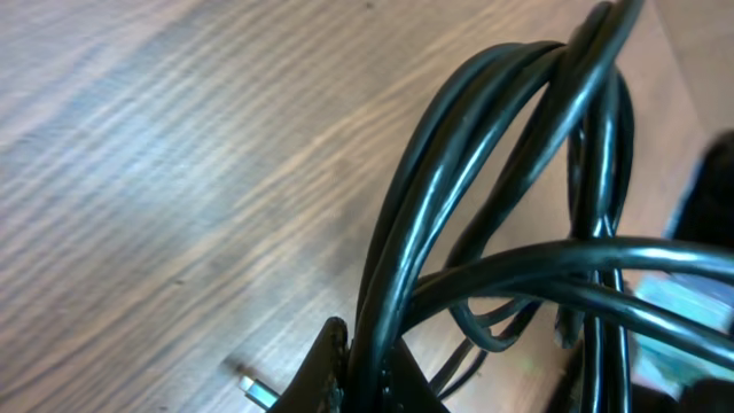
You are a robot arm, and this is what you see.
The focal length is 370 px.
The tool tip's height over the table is 0.17 metres.
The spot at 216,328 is 0.00 metres above the table.
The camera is 0.26 metres above the table.
